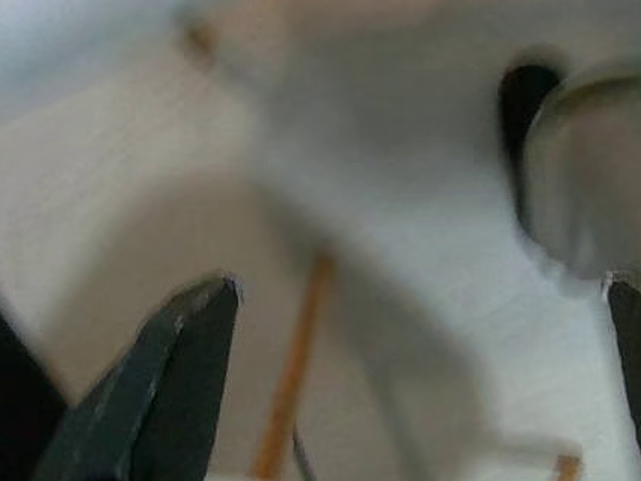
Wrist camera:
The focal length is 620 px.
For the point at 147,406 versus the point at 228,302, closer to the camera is the point at 147,406.
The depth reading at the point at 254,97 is 63.5 cm.
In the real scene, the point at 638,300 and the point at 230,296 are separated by 6.8 cm, point to point.
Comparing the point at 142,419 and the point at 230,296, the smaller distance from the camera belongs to the point at 142,419.
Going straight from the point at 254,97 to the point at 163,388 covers 58.2 cm.
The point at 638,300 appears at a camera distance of 9.5 cm.
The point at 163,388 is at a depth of 7.9 cm.
